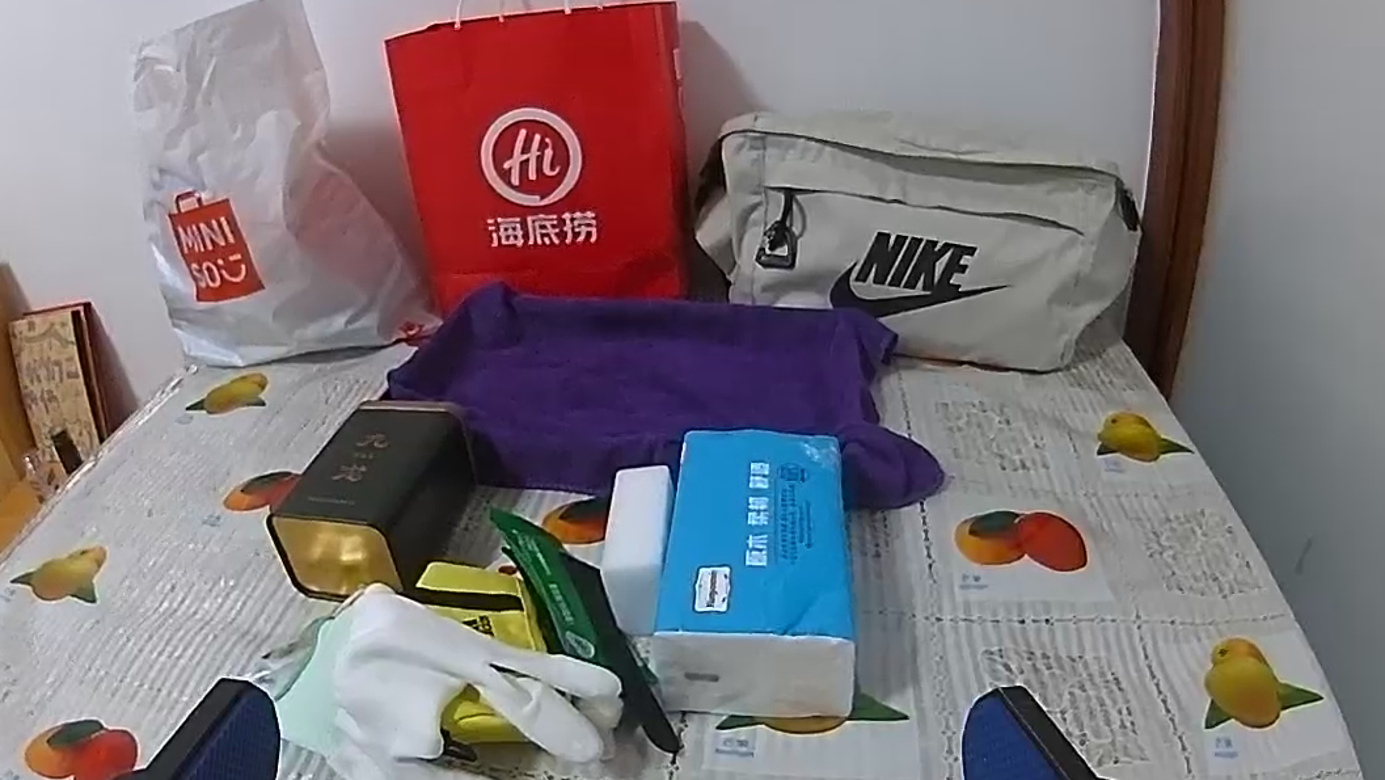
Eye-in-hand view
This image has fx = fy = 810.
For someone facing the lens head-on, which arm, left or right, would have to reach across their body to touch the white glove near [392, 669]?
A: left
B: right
A

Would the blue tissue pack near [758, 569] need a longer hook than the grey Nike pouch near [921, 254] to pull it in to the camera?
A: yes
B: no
B

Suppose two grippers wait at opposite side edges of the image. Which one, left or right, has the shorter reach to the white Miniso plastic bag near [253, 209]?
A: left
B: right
A

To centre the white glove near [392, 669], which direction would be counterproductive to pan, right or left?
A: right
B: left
A

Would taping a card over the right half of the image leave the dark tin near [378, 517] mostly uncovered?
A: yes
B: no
A

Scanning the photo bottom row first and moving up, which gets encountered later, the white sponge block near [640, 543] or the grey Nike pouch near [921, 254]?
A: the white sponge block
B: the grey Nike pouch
B

